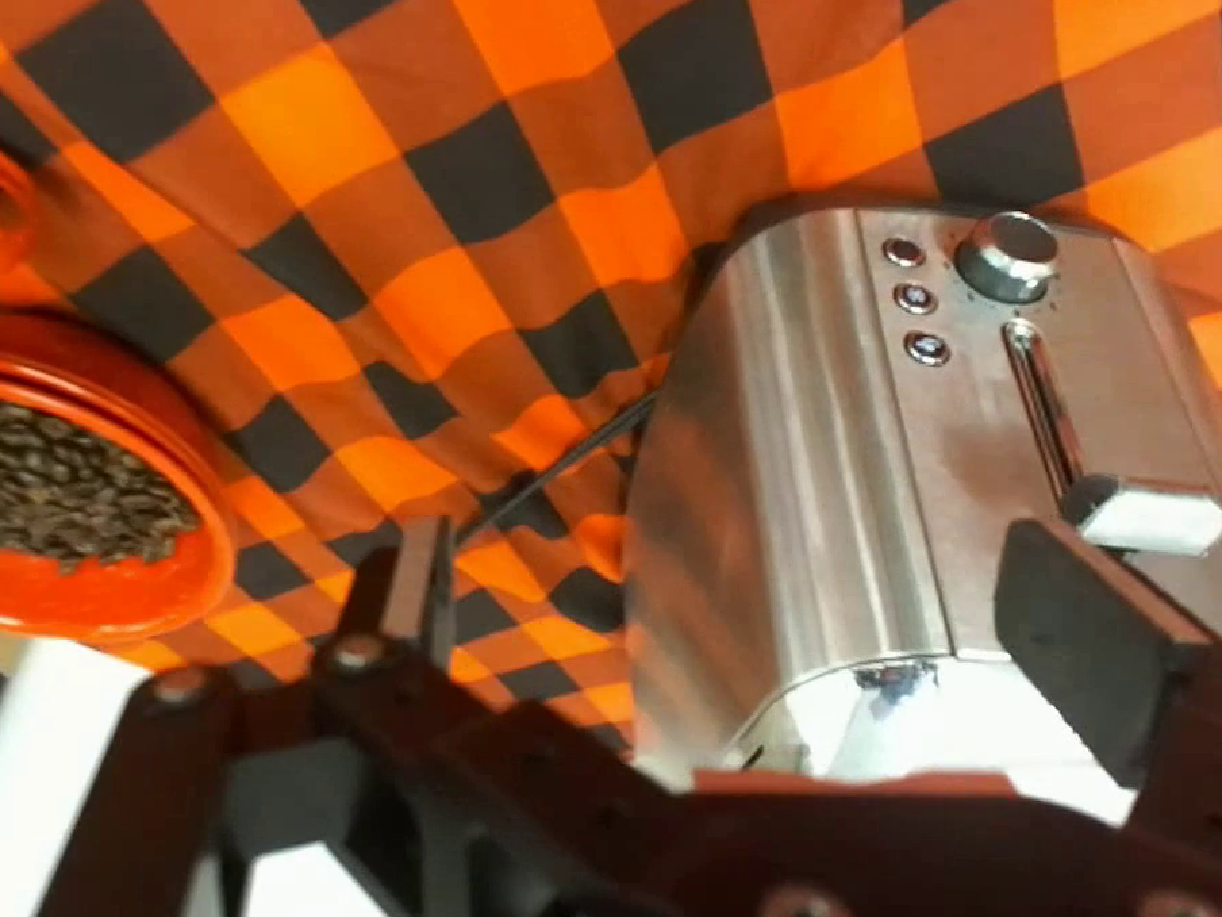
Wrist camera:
Would you be wrong to say the lever @ (1149,515) is in neither the centre nor the left of the picture?
No

If this photo were flipped vertically, which side would the lever @ (1149,515) be on, right or left?
Right

If detections are sorted by top-left-origin y in ascending order, which comes first, the lever @ (1149,515) or the knob @ (1010,256)?
The knob

